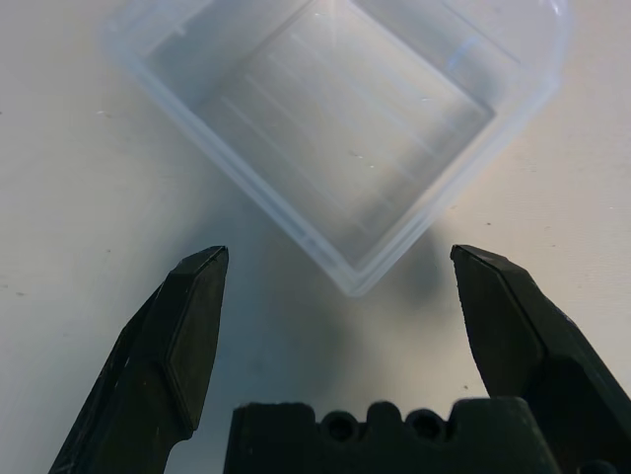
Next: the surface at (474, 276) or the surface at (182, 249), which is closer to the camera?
The surface at (474, 276)
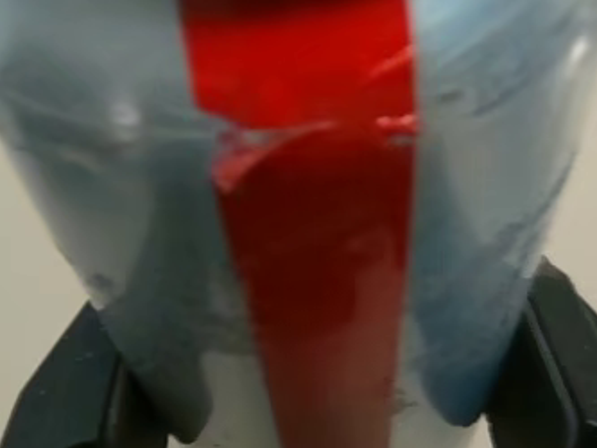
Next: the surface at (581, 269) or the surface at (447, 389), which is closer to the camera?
The surface at (447, 389)
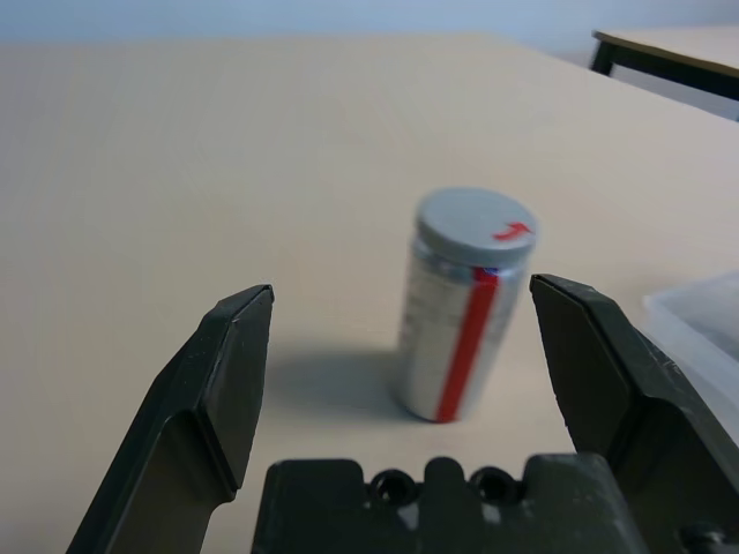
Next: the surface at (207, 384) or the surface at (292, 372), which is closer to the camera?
The surface at (207, 384)
